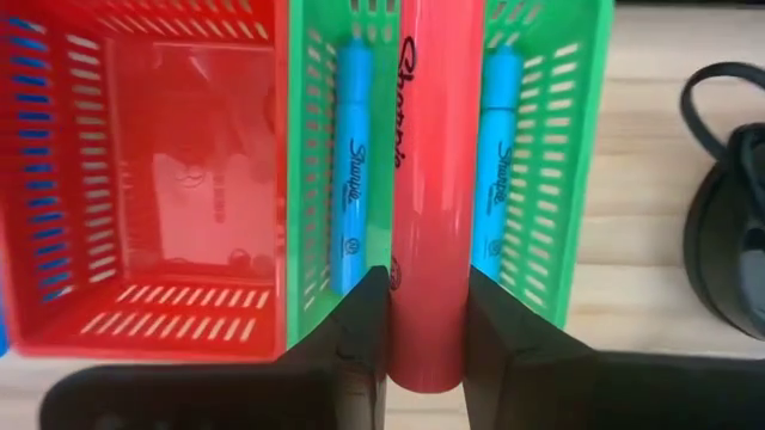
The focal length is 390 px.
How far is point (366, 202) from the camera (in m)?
0.189
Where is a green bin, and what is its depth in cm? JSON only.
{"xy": [586, 142], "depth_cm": 14.4}
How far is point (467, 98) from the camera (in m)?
0.079
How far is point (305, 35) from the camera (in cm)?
14.0
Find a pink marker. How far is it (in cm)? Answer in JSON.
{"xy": [436, 142], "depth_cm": 7.9}
